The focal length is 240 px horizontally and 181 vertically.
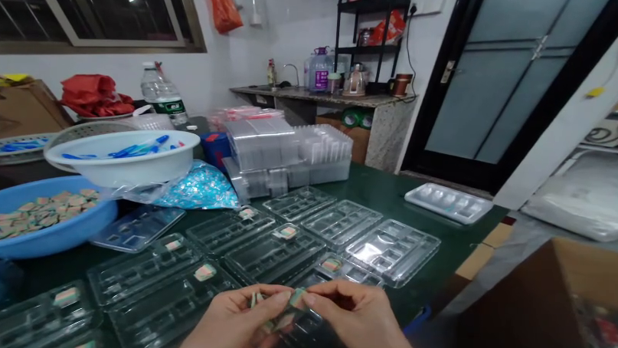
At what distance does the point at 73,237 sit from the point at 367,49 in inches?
76.01

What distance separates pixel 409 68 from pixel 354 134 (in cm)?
59.0

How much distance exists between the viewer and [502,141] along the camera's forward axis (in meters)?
1.625

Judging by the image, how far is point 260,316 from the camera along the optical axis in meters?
0.199

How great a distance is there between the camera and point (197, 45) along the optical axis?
2028 mm

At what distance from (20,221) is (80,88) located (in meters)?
0.877

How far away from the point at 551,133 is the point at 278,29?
2116 mm

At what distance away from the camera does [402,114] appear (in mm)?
1659

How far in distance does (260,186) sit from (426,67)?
5.308ft

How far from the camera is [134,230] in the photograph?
0.471 m

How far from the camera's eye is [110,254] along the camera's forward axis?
407 mm

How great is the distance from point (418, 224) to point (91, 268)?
0.611 metres

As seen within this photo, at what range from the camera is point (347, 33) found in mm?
1694

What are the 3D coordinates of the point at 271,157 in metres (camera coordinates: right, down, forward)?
(-0.084, -0.048, 0.538)

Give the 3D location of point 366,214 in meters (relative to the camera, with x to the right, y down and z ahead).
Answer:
(0.124, 0.119, 0.522)

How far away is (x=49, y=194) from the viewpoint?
54.0 centimetres

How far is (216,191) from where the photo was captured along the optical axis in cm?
54.9

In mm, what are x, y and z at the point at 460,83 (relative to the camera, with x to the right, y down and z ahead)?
(974, -775, 1696)
